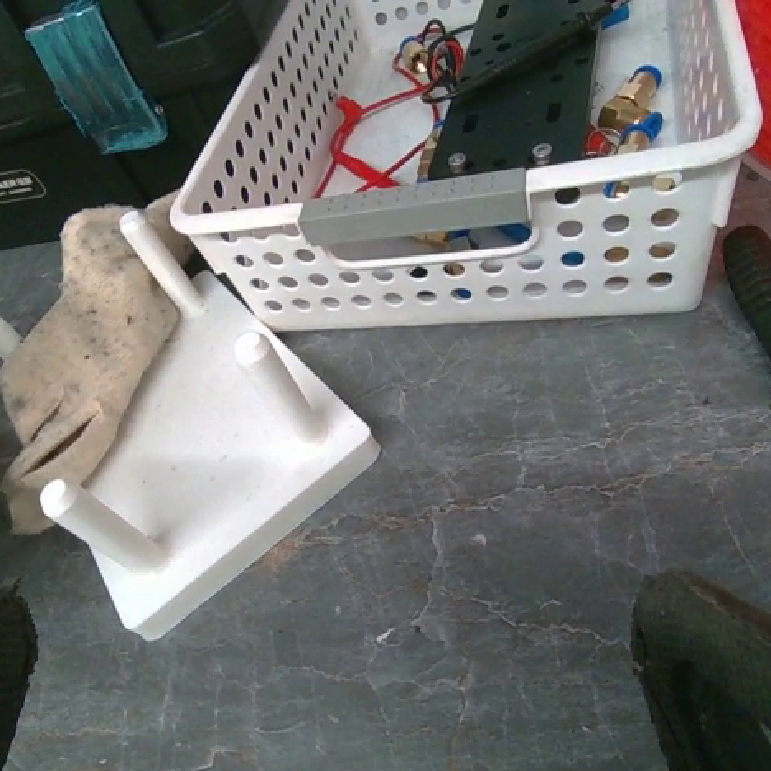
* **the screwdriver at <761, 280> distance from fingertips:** 22.0 cm
